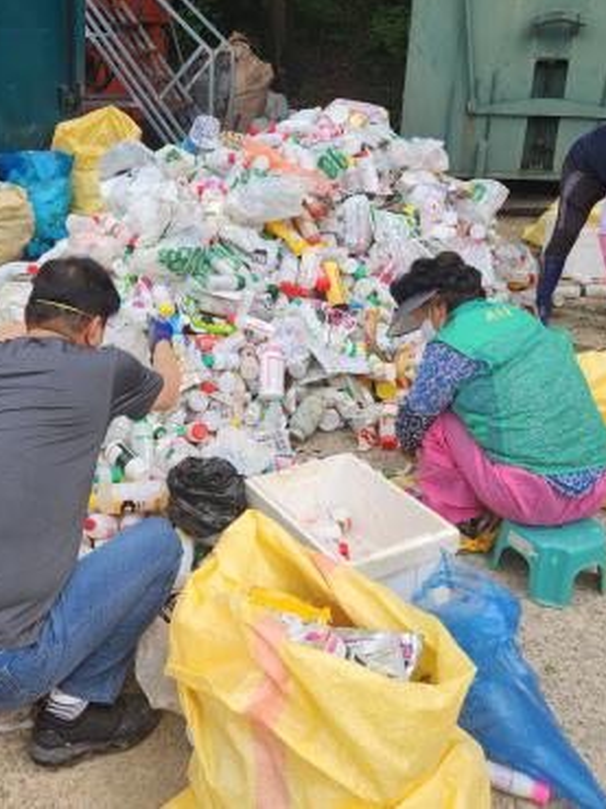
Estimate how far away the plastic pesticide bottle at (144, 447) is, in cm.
317.6
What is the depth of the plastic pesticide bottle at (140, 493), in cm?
284.0
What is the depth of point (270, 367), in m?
3.596
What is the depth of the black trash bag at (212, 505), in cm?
269.7
